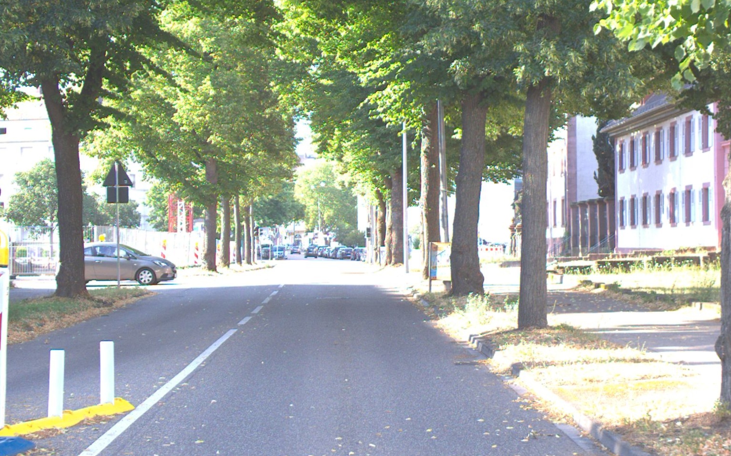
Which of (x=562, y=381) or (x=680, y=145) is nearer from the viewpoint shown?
(x=562, y=381)

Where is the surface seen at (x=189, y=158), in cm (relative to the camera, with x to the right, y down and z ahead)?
(-799, -312, 7448)

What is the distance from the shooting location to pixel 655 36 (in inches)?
454

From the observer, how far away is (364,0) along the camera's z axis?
39881mm

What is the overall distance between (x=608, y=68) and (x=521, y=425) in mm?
9582

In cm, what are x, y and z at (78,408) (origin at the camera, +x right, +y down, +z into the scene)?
(-256, 160, 1461)

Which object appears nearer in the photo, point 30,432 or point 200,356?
point 30,432

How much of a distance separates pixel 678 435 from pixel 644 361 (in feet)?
21.1

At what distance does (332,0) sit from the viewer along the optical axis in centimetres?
3882

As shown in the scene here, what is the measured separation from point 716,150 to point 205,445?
5731 centimetres

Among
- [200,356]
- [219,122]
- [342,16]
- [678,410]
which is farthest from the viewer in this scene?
[219,122]

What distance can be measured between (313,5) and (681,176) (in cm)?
3659

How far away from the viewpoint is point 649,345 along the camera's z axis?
20904mm

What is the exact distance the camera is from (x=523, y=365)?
723 inches

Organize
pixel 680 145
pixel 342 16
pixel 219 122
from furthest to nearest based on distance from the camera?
1. pixel 680 145
2. pixel 219 122
3. pixel 342 16

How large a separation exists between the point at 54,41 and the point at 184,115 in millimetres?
48477

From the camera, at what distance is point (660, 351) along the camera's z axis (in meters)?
19.8

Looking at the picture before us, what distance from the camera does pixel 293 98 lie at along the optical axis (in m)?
78.9

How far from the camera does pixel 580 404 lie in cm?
1418

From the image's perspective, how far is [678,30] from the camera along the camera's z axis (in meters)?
11.5

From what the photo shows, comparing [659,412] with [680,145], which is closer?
[659,412]

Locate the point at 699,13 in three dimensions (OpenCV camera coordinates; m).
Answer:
(2.31, -1.47, 11.32)

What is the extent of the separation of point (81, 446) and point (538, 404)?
5.05 meters
